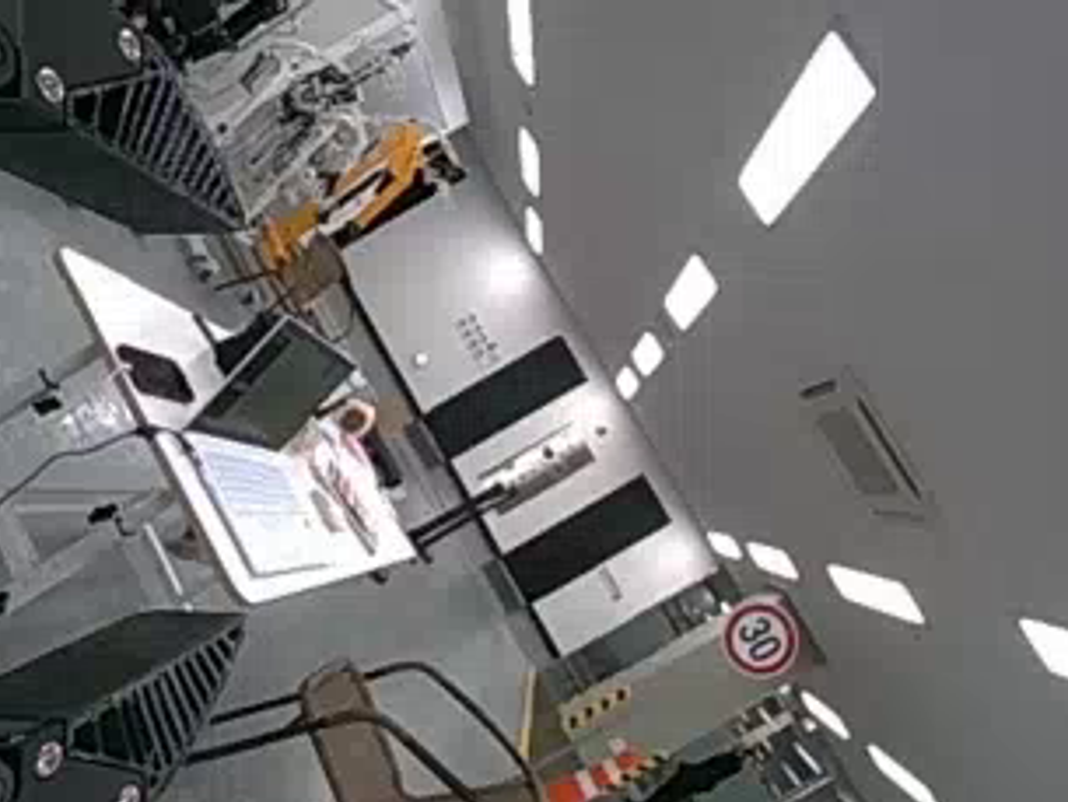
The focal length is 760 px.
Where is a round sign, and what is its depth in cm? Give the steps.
Location: (761, 639)
Opposite edges: (723, 633), (800, 633)
Size in pixels = 800 - 723 = 77 px
True size ≈ 46.9 cm
Distance from the camera = focal length × true size / size in pixels = 760 × 46.9 / 77 = 462.9 cm
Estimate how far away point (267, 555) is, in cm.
114.6
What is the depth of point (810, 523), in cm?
566.0
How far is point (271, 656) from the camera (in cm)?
267.1
